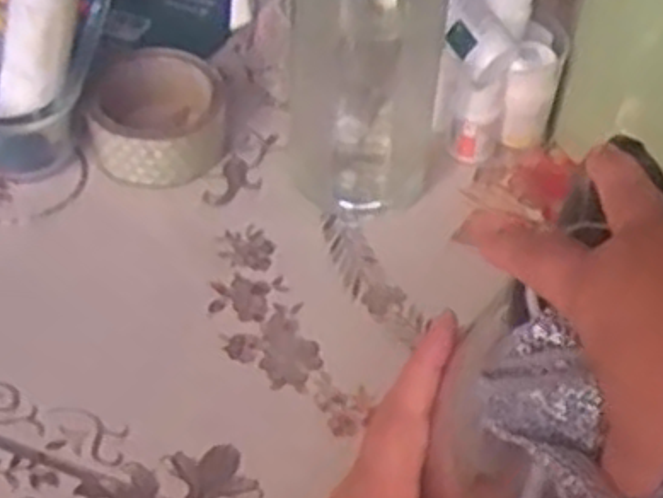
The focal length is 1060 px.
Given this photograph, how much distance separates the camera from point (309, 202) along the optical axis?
2.151 ft

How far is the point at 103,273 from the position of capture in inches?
23.55

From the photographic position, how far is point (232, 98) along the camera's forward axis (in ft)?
2.362

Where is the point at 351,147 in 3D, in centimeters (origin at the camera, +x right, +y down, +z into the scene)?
(1.4, -6.6, 69.8)

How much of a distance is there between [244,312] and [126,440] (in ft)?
0.332

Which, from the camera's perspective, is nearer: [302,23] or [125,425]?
[125,425]

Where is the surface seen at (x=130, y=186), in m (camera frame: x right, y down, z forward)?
(-0.123, -0.038, 0.666)

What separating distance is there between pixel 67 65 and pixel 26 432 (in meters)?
0.216

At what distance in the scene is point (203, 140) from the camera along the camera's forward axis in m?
0.658

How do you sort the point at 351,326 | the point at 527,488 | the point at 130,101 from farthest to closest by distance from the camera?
1. the point at 130,101
2. the point at 351,326
3. the point at 527,488

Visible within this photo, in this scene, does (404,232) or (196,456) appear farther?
(404,232)

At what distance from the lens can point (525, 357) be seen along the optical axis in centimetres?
34.7

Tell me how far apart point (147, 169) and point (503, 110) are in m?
0.225

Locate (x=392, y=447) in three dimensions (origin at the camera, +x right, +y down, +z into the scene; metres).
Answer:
(0.025, 0.082, 0.433)

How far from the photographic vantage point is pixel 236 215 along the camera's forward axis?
0.652m

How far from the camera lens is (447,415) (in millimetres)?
430

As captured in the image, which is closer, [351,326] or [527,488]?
[527,488]

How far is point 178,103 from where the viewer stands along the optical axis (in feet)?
2.317

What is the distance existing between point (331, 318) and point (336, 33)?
15.7 cm

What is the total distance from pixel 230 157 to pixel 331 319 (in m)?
0.145

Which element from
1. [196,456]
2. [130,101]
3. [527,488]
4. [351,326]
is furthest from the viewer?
[130,101]

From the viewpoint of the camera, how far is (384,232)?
2.137 ft

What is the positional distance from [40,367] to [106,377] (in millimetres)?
36
